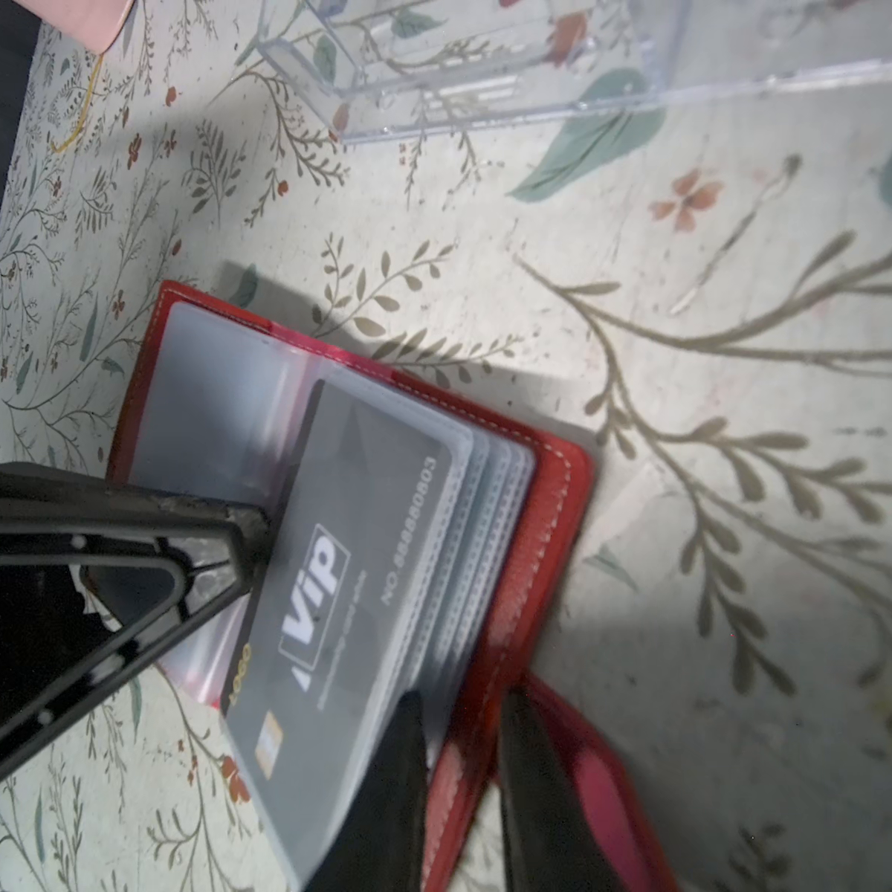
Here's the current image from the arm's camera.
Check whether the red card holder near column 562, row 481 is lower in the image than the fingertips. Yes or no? no
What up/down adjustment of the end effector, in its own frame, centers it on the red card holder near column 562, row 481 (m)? up: 0.04 metres
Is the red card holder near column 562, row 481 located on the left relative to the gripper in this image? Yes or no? no
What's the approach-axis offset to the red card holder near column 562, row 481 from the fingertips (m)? approx. 0.02 metres
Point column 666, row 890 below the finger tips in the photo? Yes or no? yes
